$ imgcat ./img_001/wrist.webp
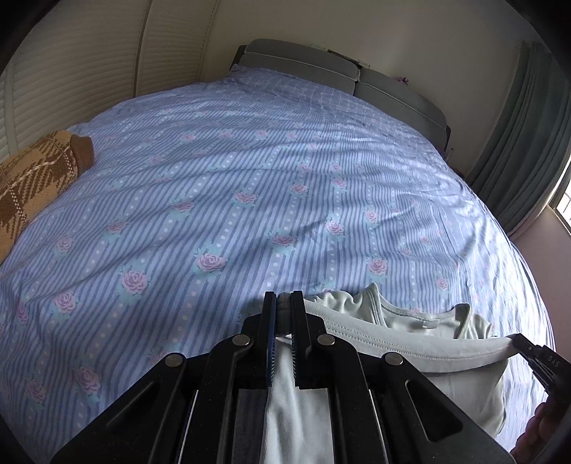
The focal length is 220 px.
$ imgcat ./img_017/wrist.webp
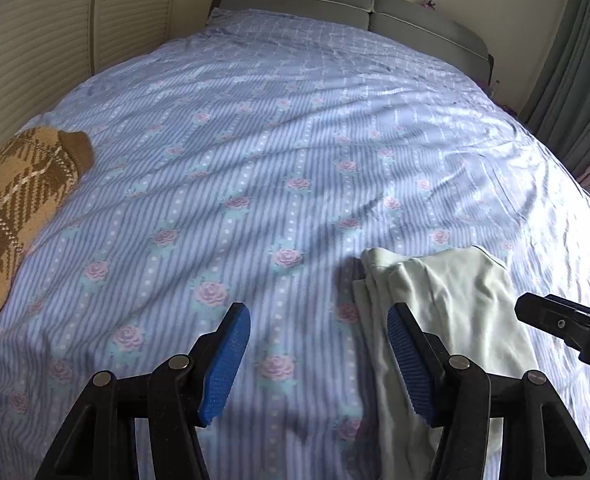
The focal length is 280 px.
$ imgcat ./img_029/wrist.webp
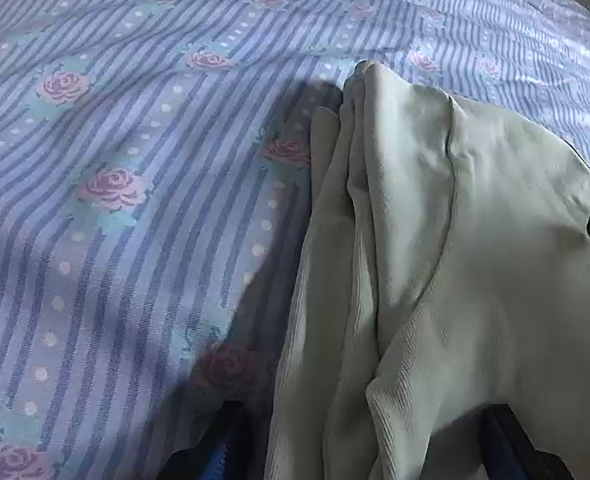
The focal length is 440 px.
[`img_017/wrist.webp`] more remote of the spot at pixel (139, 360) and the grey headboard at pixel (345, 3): grey headboard at pixel (345, 3)
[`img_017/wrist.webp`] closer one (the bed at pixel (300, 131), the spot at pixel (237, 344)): spot at pixel (237, 344)
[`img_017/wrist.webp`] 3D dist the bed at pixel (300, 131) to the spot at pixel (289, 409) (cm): 31.6
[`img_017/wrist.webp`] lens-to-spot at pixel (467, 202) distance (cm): 32.2
